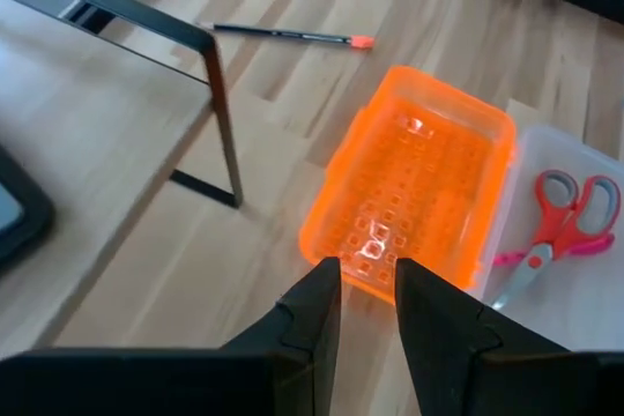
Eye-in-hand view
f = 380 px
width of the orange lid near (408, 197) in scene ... 14.7 centimetres
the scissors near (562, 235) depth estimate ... 33.0 centimetres
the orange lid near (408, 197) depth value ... 34.7 centimetres
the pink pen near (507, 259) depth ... 32.5 centimetres
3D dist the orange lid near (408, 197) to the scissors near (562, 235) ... 13.9 centimetres
